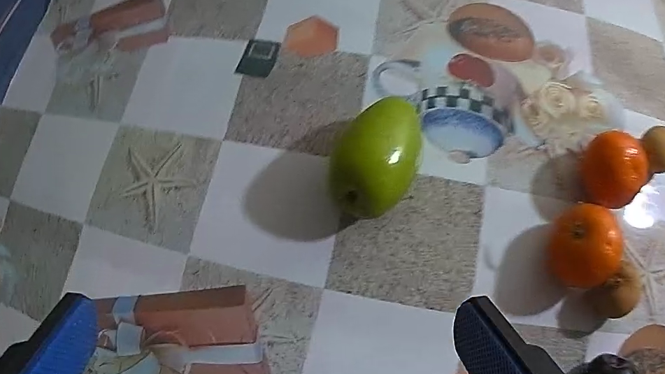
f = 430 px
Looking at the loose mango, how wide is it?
0.038 m
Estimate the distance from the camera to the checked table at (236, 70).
0.233 m
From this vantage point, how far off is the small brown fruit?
0.135 m
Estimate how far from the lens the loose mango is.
0.166 m
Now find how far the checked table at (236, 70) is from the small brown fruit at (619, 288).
0.223 m
